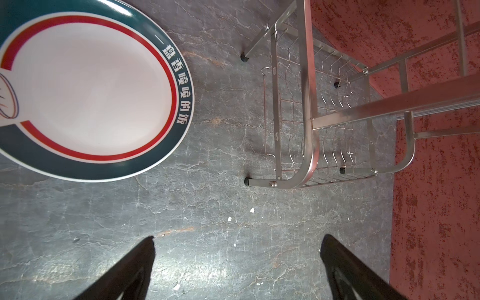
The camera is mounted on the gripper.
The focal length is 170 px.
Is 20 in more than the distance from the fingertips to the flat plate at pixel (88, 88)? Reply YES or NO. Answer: YES
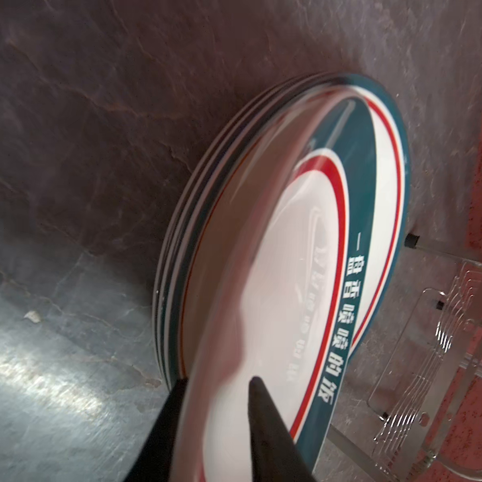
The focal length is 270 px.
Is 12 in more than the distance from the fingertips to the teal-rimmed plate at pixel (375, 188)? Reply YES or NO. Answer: YES
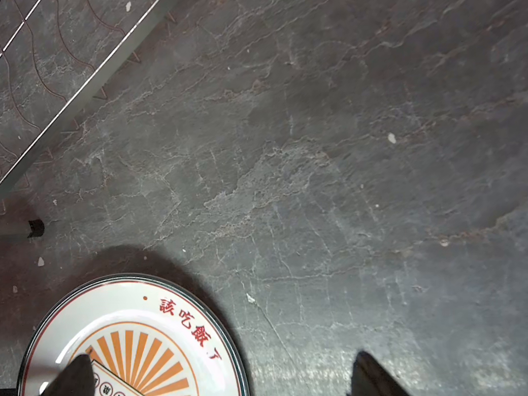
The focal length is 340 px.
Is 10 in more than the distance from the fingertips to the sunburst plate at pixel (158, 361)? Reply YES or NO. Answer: YES
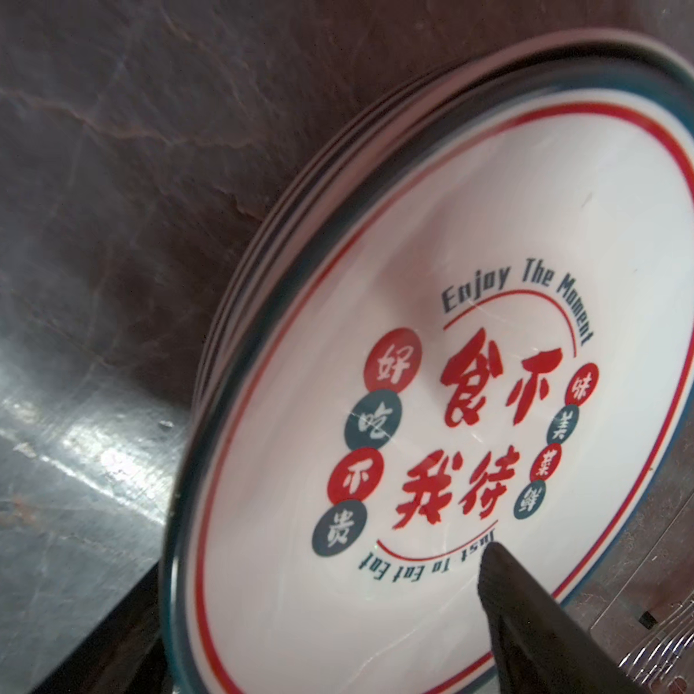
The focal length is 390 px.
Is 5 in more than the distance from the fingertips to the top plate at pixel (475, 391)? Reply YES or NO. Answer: YES
